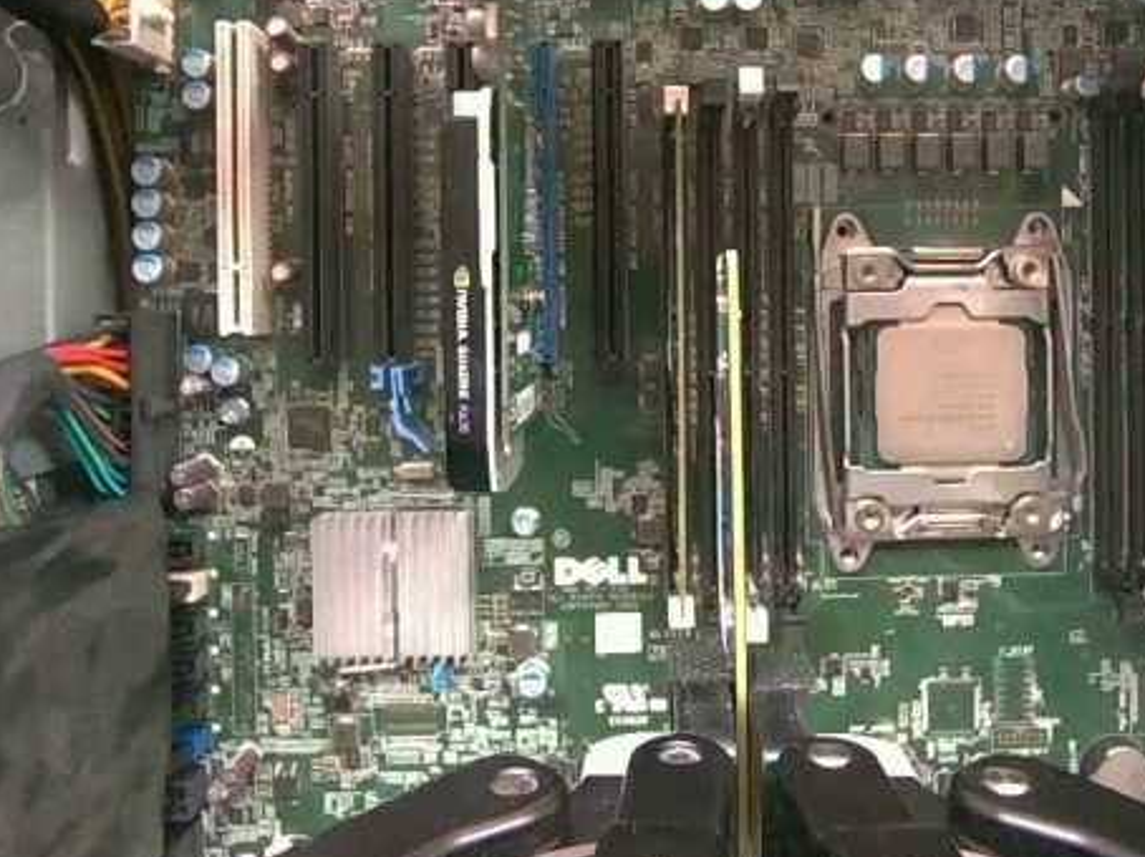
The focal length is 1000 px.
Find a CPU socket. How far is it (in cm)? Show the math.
Pixel: (947, 422)
Opposite edges: (944, 248), (952, 540)
Span in the image = sqrt((952 - 944)^2 + (540 - 248)^2) = 292 px
Physical span: about 8.4 cm
Depth = focal length * physical span / span in the image = 1000 * 8.4 / 292 = 28.8 cm
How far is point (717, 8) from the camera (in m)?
0.287
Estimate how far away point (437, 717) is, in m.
0.287
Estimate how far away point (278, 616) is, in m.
0.285
